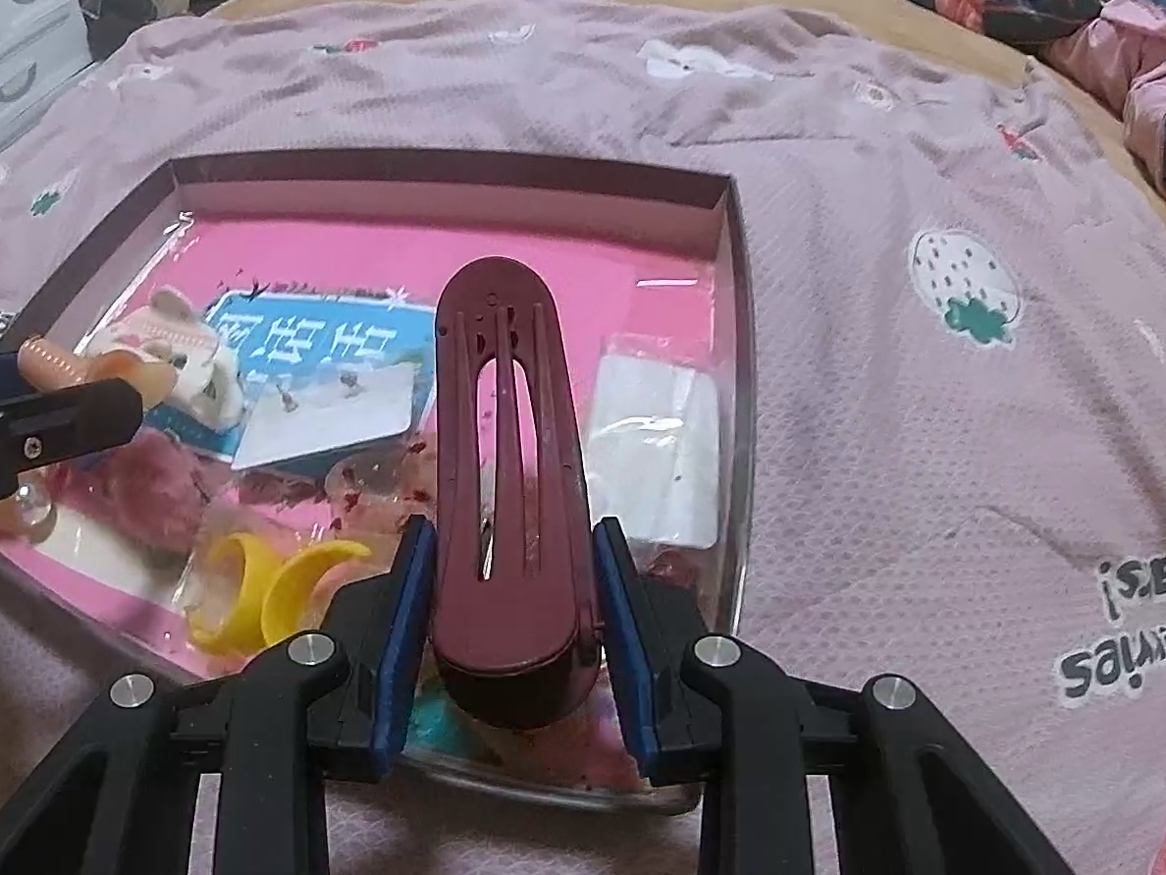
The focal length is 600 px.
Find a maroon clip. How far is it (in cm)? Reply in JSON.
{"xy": [515, 629], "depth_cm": 9.4}
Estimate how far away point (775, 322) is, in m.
0.213
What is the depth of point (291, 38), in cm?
48.8
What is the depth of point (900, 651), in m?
0.134
